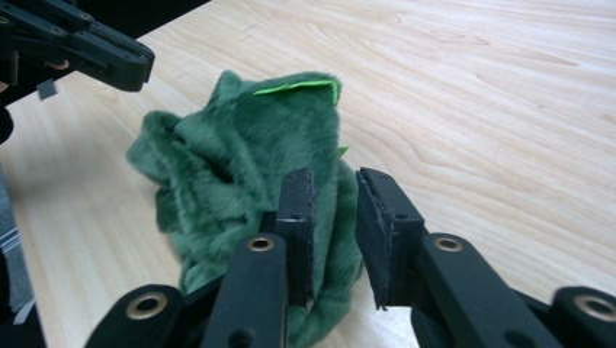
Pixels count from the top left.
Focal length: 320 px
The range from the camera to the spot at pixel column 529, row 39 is 28.9 cm.
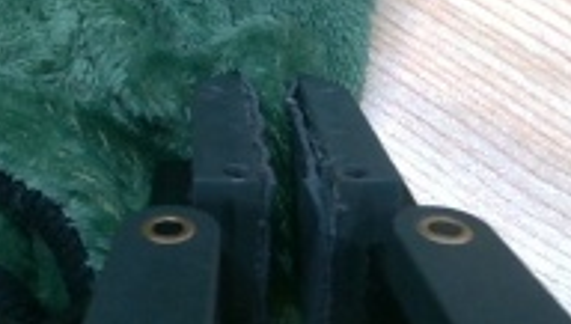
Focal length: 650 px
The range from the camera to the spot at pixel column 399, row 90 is 12.2 cm.
